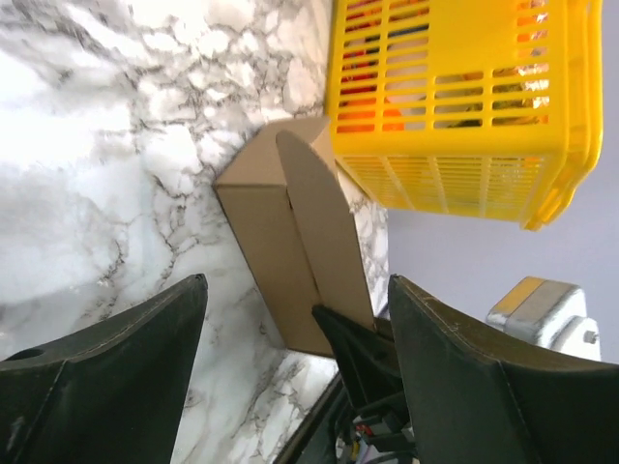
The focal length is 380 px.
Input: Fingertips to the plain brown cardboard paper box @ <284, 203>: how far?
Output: 9.2 centimetres.
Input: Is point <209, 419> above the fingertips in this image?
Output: No.
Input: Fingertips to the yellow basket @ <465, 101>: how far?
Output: 27.5 centimetres.
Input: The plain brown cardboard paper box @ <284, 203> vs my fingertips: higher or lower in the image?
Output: Higher.
